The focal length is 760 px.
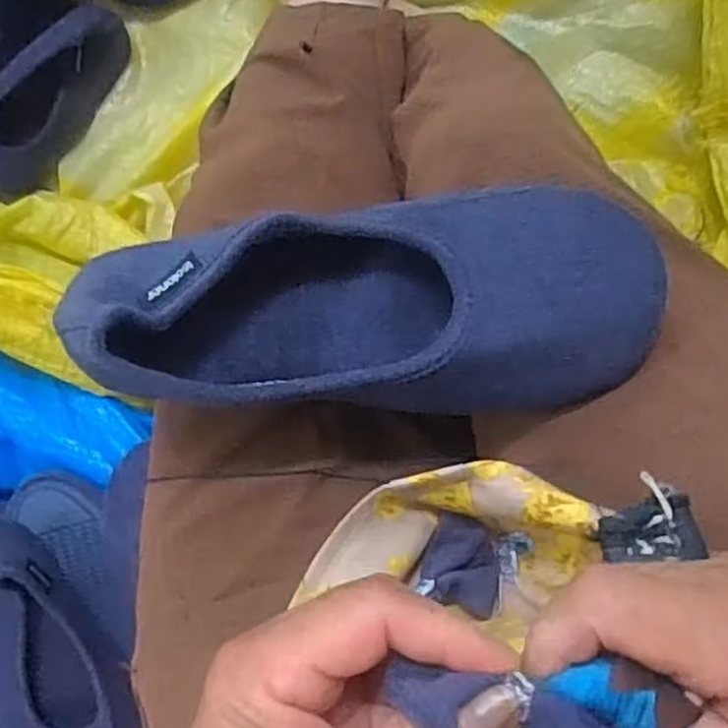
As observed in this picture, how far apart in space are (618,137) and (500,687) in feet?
2.062

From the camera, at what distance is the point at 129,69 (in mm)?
792

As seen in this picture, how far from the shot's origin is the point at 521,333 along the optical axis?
0.296 metres

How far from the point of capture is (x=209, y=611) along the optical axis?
13.24 inches

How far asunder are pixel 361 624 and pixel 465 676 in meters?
0.033

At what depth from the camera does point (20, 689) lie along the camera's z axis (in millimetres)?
572

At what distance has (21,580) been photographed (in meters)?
0.539

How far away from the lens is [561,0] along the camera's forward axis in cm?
72.9

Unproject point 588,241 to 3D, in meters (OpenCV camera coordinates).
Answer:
(0.090, -0.049, 0.303)

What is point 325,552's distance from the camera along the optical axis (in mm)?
313

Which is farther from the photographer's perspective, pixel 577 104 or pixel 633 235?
pixel 577 104

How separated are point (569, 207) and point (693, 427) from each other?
0.103 metres

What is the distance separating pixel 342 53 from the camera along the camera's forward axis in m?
0.501

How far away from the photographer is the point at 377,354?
12.97 inches

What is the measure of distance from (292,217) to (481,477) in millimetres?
131

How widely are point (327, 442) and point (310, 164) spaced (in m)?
0.147

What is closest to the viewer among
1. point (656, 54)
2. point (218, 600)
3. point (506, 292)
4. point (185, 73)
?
point (506, 292)

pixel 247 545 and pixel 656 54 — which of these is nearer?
pixel 247 545

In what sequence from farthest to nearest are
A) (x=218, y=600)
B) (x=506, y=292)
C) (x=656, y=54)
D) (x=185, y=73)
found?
(x=185, y=73), (x=656, y=54), (x=218, y=600), (x=506, y=292)

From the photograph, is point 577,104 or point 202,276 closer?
point 202,276

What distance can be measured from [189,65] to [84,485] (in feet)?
1.476

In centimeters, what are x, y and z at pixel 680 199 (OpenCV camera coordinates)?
(29.4, -15.3, 70.2)

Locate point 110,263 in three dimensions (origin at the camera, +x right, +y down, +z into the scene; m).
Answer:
(-0.112, -0.044, 0.333)
